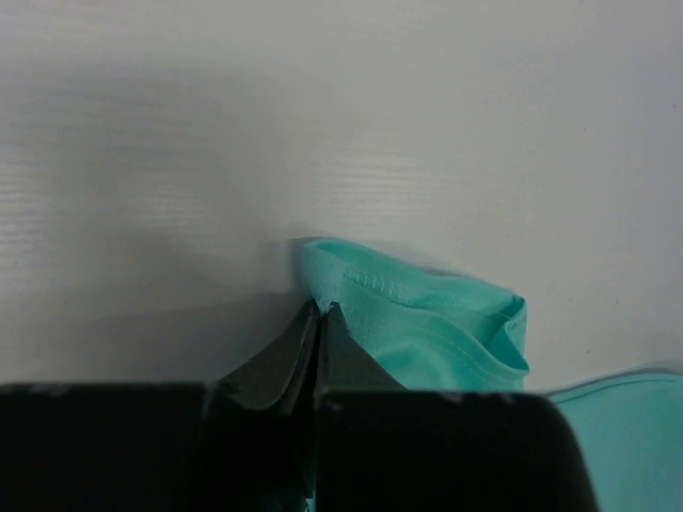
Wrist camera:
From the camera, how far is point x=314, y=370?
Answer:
Roughly 0.091 metres
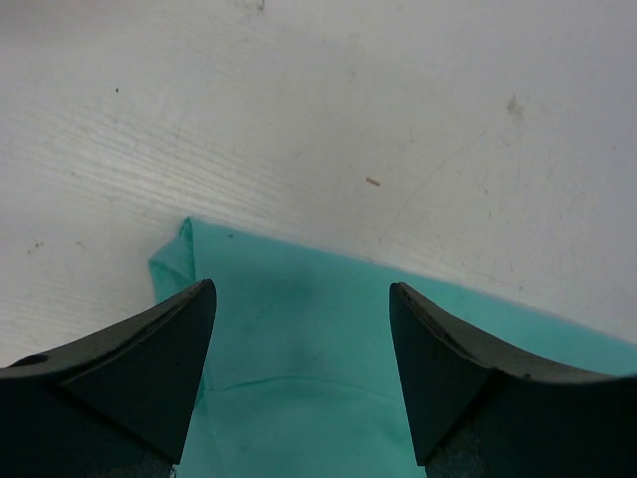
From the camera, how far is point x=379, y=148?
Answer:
Roughly 0.254 metres
